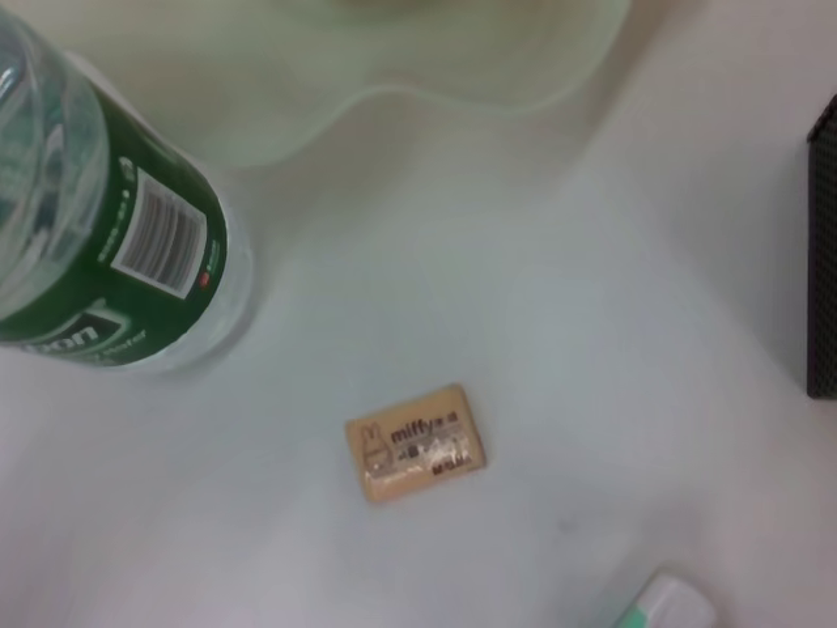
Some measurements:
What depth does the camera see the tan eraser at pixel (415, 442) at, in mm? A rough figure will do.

Looks like 199 millimeters.

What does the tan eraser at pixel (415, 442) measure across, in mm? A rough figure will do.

It's about 22 millimeters across.

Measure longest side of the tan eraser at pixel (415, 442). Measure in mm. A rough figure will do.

Around 32 millimeters long.

